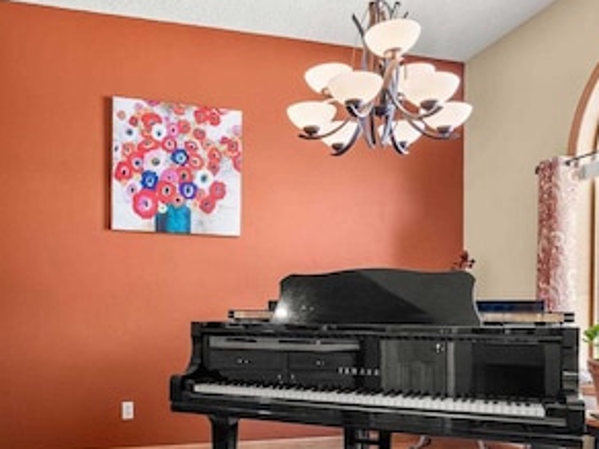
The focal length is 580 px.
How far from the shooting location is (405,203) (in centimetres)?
462

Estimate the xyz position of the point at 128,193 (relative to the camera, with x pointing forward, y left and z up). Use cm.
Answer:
(385, 116, 19)

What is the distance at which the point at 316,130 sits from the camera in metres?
2.76

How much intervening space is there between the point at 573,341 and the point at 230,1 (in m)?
2.94

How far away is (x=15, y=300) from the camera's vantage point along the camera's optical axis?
3.54m

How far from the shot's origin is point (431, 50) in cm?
473

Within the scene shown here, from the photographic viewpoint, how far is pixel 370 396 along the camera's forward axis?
2.15 m

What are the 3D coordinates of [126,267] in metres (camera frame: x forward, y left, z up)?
(3.81, 1.18, -0.30)

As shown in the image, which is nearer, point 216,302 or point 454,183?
point 216,302

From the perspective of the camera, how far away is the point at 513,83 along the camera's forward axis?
4.42 meters

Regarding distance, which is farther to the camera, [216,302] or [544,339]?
[216,302]

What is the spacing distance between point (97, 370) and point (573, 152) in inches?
131

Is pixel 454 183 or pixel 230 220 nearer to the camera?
pixel 230 220

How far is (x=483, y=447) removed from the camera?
3880mm

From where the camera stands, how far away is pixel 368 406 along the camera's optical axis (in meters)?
2.08

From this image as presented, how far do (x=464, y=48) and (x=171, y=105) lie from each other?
227 cm

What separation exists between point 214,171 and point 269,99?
692mm

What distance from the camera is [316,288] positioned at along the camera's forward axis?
2550mm

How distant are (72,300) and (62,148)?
3.26 ft

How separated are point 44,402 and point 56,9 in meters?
2.56

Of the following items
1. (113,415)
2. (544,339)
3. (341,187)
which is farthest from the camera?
(341,187)

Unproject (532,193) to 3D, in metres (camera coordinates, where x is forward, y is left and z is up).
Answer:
(4.16, -1.57, 0.18)

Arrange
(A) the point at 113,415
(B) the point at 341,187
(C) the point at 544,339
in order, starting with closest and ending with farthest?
(C) the point at 544,339
(A) the point at 113,415
(B) the point at 341,187
